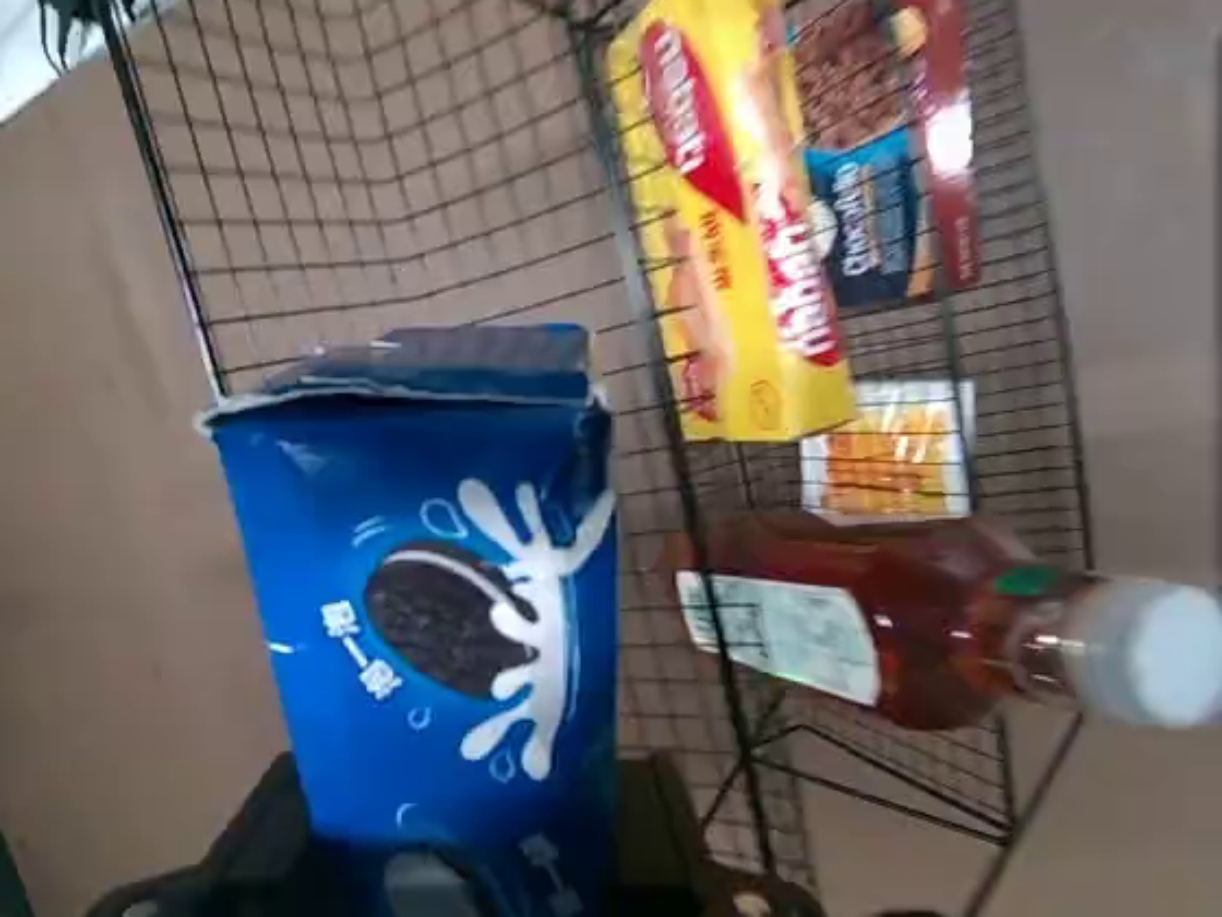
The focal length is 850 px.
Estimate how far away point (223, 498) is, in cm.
90.3
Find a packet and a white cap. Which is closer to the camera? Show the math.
Packet: pixel (701, 68), depth ~ 34.4 cm
White cap: pixel (1142, 645), depth ~ 21.8 cm
Comparison: 21.8 < 34.4
Answer: white cap
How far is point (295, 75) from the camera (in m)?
0.712
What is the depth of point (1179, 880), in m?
0.540
